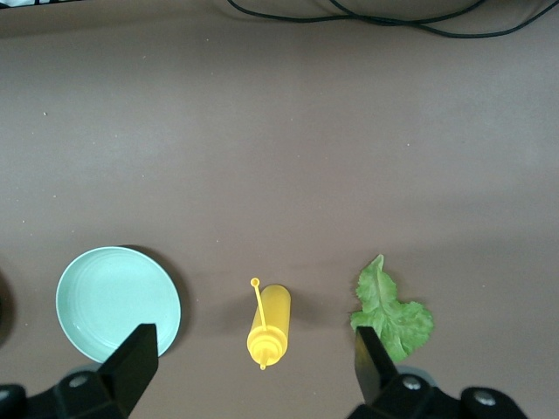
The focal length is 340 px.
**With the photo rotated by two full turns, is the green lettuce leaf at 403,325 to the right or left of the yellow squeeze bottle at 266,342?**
Right

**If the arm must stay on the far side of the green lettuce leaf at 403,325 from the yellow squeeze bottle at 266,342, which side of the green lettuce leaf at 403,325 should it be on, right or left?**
Right

